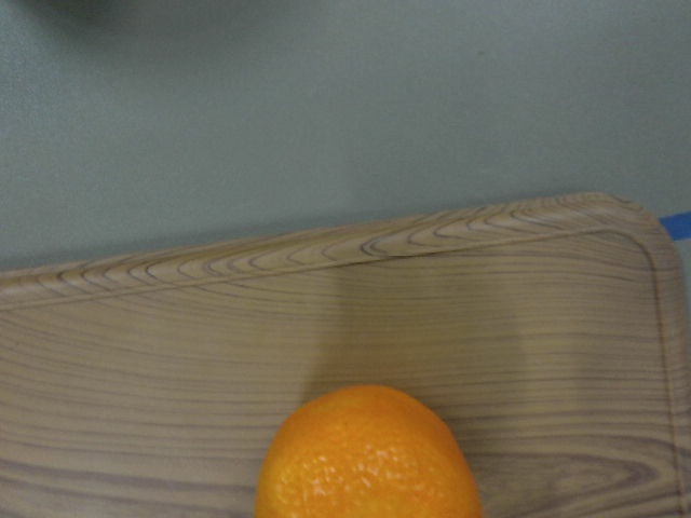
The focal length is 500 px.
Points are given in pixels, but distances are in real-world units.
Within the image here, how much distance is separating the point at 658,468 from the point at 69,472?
0.22 metres

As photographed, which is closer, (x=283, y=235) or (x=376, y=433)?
(x=376, y=433)

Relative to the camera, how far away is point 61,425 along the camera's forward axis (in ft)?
0.63

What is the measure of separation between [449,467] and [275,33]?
0.17 m

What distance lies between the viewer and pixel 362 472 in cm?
14.0

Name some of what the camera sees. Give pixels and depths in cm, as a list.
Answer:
- orange [367, 459]: 14.1 cm

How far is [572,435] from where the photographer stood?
0.19 metres

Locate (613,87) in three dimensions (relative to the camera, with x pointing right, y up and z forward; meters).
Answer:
(0.105, 0.068, 0.196)

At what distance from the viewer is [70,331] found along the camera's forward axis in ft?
0.63

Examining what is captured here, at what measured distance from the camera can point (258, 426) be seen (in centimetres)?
18.9

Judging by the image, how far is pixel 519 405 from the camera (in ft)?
0.61

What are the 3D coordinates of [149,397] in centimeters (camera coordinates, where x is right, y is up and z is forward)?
(-7.4, -5.1, 19.0)

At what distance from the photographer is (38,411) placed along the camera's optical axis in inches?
7.57

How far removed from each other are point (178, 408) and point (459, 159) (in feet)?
0.47

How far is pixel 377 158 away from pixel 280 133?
40 millimetres

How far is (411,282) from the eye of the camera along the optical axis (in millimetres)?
187

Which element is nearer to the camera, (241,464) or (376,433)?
(376,433)
